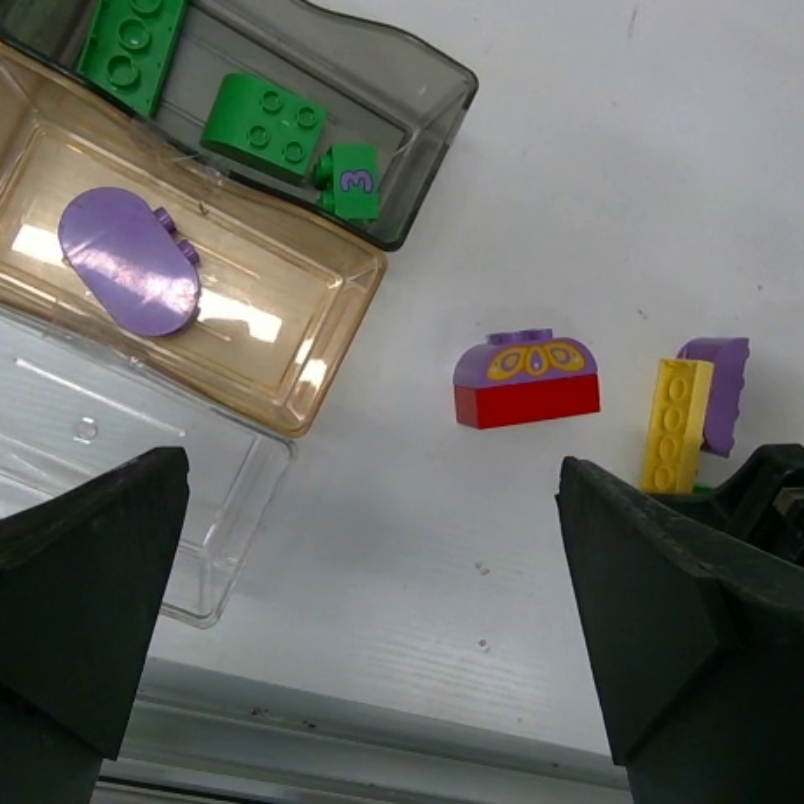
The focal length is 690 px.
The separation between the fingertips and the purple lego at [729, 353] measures 0.27 m.
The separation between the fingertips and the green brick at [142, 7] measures 0.25 m.
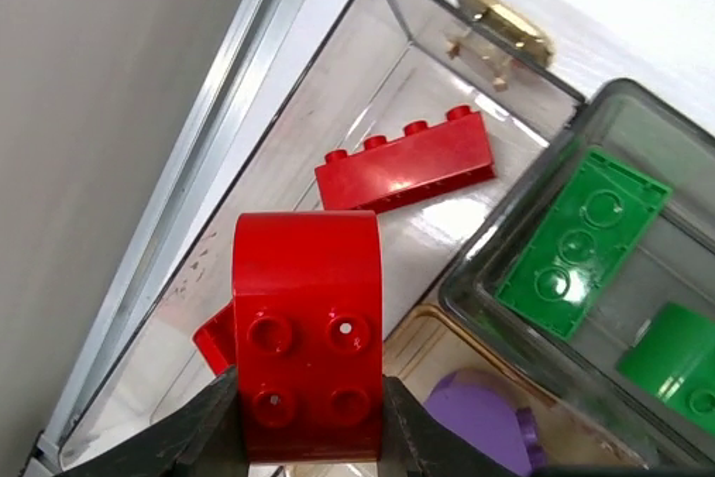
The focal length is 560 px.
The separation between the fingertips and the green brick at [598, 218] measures 0.12 m.
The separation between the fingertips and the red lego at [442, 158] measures 0.10 m.
